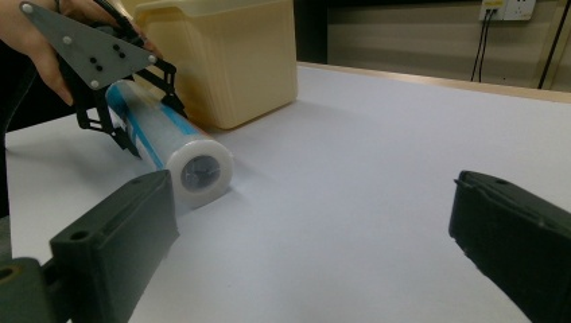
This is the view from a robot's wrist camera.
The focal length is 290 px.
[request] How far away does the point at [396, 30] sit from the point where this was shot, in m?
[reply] 1.422
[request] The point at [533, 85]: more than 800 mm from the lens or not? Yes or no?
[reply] Yes.
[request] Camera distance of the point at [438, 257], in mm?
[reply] 177
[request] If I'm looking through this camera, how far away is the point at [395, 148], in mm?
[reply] 288
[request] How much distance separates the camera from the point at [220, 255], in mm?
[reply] 201
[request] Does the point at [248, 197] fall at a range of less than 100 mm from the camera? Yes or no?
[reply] No.
